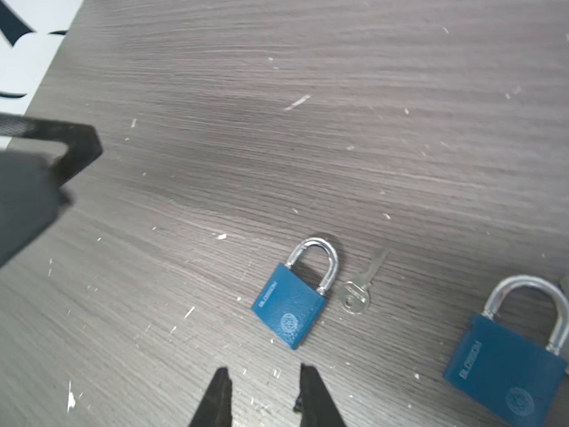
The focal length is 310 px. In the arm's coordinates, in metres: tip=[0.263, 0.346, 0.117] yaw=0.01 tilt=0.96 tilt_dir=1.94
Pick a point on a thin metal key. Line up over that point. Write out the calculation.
Thin metal key: pixel (352, 293)
Where the gripper would land: (343, 365)
Offset right in the picture ≈ 0.010 m
Offset up in the picture ≈ 0.037 m
Picture right, in the arm's axes = (cos(yaw), sin(yaw)) = (cos(0.01), sin(0.01)) = (1.000, 0.010)
Picture up, in the arm's axes = (-sin(yaw), cos(yaw)) = (-0.010, 1.000)
Move = offset right × picture right + offset up × picture up = 0.010 × (1.000, 0.010) + 0.037 × (-0.010, 1.000) = (0.010, 0.037) m
Target = tip + move = (0.263, 0.346) + (0.010, 0.037) = (0.273, 0.383) m
Distance to move = √(0.010² + 0.037²) = 0.038 m
Lined up before moving (within 0.02 m)? 0.038 ≥ 0.02, so no
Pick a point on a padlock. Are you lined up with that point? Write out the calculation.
Padlock: pixel (505, 371)
Where the gripper would land: (343, 365)
Offset right in the picture ≈ 0.076 m
Offset up in the picture ≈ -0.001 m
Picture right, in the arm's axes = (cos(yaw), sin(yaw)) = (cos(0.01), sin(0.01)) = (1.000, 0.010)
Picture up, in the arm's axes = (-sin(yaw), cos(yaw)) = (-0.010, 1.000)
Move = offset right × picture right + offset up × picture up = 0.076 × (1.000, 0.010) + (-0.001) × (-0.010, 1.000) = (0.076, 0.000) m
Target = tip + move = (0.263, 0.346) + (0.076, 0.000) = (0.339, 0.346) m
Distance to move = √(0.076² + 0.000²) = 0.076 m
Lined up (within 0.02 m)? 0.076 ≥ 0.02, so no
